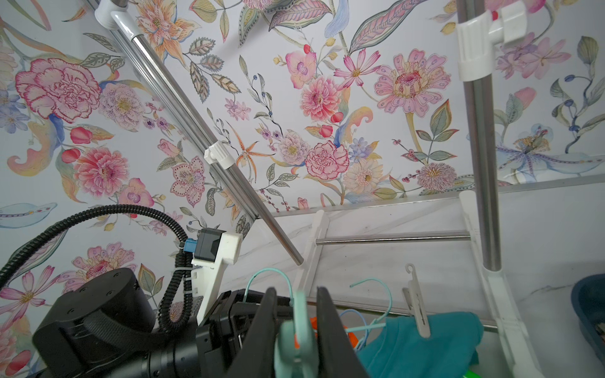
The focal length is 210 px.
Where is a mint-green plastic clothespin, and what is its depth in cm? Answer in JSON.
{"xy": [295, 363], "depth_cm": 7.2}
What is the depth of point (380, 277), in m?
0.484
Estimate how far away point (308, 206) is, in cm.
83.6
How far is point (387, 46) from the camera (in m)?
0.457
